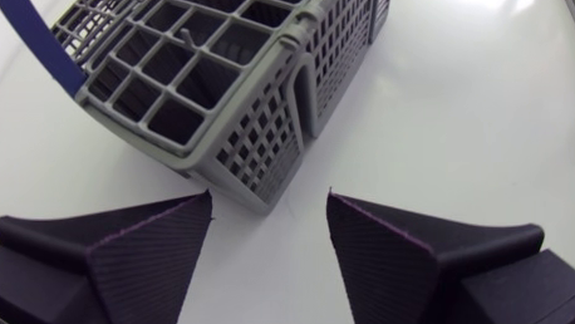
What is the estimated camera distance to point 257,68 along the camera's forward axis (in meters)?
0.083

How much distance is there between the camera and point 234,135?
0.092 meters

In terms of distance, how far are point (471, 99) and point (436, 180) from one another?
0.256 feet

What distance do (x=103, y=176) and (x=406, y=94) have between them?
261 millimetres

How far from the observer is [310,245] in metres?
0.177

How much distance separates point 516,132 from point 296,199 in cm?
18.9

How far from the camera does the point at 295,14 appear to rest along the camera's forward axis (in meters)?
0.087

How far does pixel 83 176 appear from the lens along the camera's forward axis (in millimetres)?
215

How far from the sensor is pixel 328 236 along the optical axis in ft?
0.581

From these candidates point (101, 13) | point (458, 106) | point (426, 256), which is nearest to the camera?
point (426, 256)

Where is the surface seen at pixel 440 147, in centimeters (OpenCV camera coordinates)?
(11.1, -0.8, 18.5)

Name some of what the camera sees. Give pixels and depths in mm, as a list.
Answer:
- basket (247, 108): 85 mm

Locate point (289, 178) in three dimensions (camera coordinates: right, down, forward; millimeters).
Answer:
(1, 11, 185)

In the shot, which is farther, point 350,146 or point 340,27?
point 350,146

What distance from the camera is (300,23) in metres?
0.087

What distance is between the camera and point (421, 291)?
50mm

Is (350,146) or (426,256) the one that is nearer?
(426,256)

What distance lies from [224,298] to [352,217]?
128 millimetres
